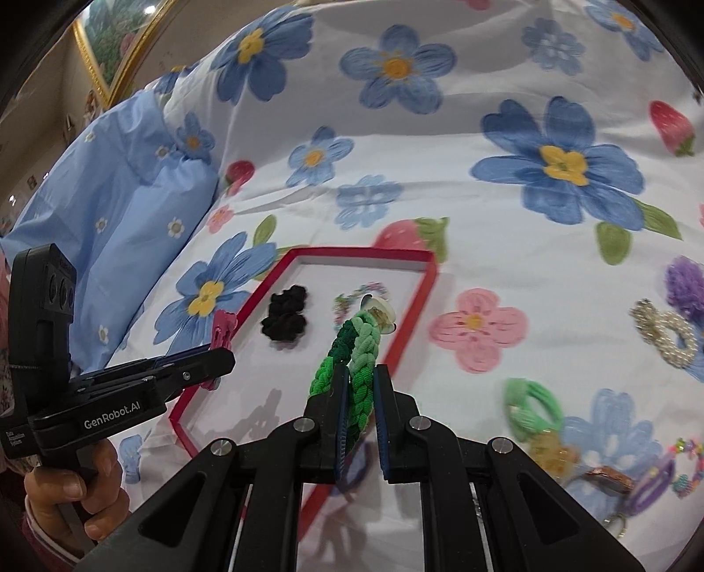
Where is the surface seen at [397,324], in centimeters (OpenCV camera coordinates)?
(3.7, 2.1, 25.0)

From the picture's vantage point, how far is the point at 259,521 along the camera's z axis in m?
0.039

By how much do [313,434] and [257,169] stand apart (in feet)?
2.045

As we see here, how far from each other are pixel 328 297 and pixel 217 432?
201mm

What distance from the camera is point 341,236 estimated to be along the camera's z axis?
388 millimetres

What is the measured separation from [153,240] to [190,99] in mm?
373

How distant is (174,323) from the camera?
15.91 inches

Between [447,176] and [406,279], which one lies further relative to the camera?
[447,176]

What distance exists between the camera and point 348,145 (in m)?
0.425

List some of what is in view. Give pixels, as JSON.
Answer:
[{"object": "purple scrunchie", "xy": [687, 286]}, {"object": "blue pillow", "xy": [115, 211]}, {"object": "green braided hair tie", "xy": [352, 357]}, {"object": "light-green hair tie", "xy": [533, 407]}, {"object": "pearl ring", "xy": [669, 335]}]

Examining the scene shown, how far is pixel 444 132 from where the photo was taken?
0.358m

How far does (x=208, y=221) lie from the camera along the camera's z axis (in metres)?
0.569

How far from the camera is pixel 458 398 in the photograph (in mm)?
184

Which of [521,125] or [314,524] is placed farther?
[521,125]

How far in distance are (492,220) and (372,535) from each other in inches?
12.59

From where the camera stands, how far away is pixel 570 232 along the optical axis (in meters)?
0.216

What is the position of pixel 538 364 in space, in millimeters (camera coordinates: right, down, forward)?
(138, 48, 171)
